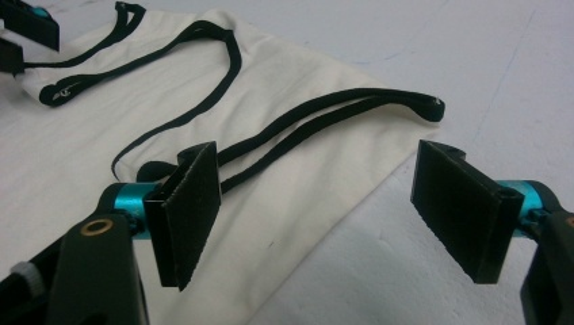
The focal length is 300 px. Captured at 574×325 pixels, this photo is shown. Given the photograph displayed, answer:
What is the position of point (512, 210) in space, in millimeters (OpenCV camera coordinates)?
(50, 11, 65)

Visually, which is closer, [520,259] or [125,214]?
[125,214]

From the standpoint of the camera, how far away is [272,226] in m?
0.131

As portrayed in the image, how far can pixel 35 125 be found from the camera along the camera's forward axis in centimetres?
20.9

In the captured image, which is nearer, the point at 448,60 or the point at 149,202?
the point at 149,202

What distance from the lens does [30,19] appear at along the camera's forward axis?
0.740 ft

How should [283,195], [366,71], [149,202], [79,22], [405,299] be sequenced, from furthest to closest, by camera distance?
[79,22], [366,71], [283,195], [405,299], [149,202]

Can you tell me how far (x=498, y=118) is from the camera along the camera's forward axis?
0.167m

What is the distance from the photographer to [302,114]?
0.173 m

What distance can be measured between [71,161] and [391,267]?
7.37 inches

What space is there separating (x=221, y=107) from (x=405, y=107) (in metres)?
0.118

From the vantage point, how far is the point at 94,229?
2.45 inches

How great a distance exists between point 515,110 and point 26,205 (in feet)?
0.911

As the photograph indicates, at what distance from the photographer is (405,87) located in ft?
0.640

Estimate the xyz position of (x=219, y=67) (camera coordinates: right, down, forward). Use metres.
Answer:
(-0.054, -0.077, 0.237)

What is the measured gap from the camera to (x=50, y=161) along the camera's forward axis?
0.587 feet

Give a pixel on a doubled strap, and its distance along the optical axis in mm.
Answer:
(352,110), 169 mm

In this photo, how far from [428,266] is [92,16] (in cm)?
44.5
